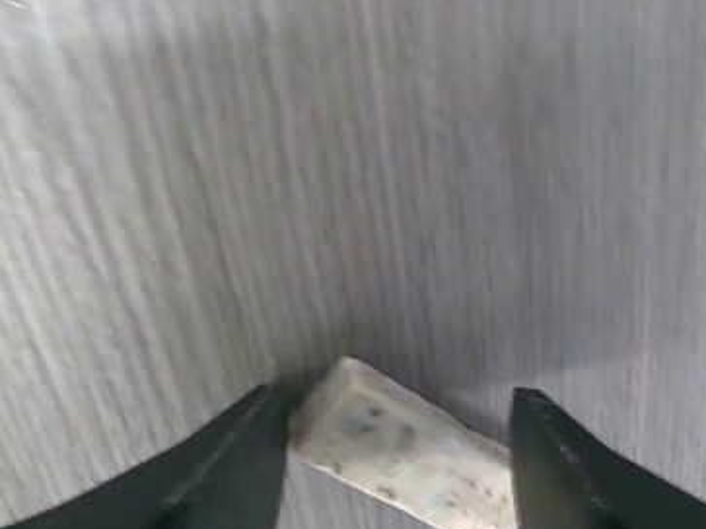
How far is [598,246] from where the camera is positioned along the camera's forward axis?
0.482ft

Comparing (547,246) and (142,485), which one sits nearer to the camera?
(142,485)

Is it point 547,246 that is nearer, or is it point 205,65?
point 205,65

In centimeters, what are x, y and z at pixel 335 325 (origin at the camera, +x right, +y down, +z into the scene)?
(-0.3, 1.2, 14.7)

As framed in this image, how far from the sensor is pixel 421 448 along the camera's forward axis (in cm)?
15.0

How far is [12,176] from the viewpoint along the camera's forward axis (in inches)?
5.05

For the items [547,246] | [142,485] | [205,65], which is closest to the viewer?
[142,485]

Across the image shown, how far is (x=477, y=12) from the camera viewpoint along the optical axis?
12.6cm

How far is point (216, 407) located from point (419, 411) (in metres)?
0.040

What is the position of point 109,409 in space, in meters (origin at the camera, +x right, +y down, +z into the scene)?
(-0.047, 0.028, 0.149)

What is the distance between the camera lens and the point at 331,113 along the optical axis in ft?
0.427

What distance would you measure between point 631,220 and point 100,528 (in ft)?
0.362

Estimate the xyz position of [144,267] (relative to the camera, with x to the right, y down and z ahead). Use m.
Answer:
(-0.037, 0.001, 0.137)

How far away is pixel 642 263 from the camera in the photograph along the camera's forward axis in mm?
150

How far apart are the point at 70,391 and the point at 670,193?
12.0 cm

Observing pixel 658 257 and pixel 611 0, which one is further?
pixel 658 257

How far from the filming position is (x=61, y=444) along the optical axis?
0.151m

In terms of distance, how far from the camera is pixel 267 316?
0.474 feet

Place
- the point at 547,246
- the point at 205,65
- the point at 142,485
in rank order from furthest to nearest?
the point at 547,246, the point at 205,65, the point at 142,485

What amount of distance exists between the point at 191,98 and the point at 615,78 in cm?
7.3

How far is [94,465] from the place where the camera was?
0.505ft

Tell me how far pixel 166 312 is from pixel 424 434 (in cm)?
5.5

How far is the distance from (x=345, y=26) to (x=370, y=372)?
65 millimetres
